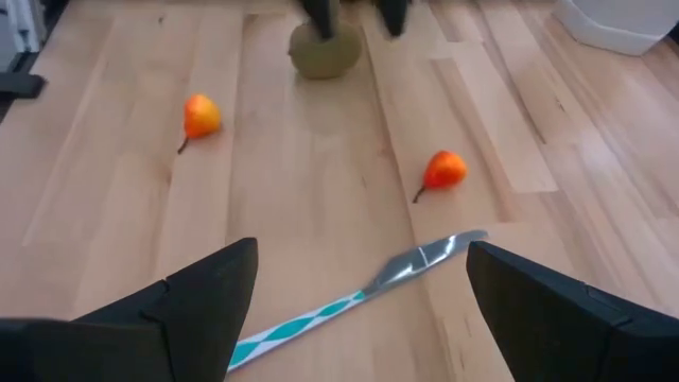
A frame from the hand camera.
1. To stretch a string straight from the camera to one object, which needs the longer string, the olive-brown oval fruit at <324, 58> or the teal-patterned handle?
The olive-brown oval fruit.
2. If the photo is rotated 90 degrees clockwise, which ends up farther left: the teal-patterned handle or the olive-brown oval fruit at <324, 58>?
The teal-patterned handle.
3. If I tell someone to run a cable straight from the camera to one object, which needs more cable, the olive-brown oval fruit at <324, 58> or the teal-patterned handle?
The olive-brown oval fruit.
